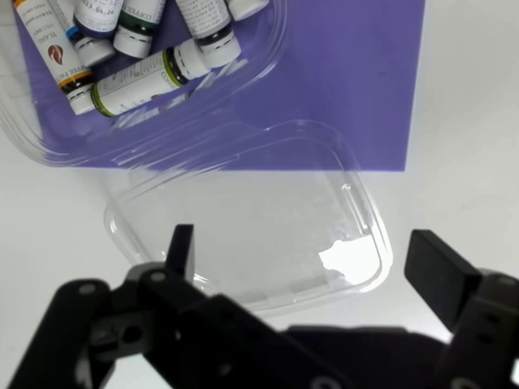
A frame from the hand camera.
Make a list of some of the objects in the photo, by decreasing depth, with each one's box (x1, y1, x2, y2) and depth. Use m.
- clear plastic lid: [105, 112, 392, 314], 0.296 m
- small white bottle: [14, 0, 95, 115], 0.257 m
- small white bottle: [49, 0, 115, 67], 0.247 m
- small white bottle: [92, 39, 210, 117], 0.238 m
- purple sheet: [18, 0, 424, 171], 0.235 m
- small white bottle: [114, 0, 165, 58], 0.231 m
- small white bottle: [176, 0, 241, 68], 0.214 m

